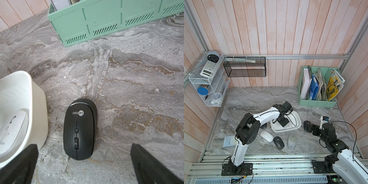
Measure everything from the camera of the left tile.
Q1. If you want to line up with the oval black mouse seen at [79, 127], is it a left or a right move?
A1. Looks like left.

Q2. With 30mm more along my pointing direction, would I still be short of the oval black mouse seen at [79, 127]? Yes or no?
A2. Yes

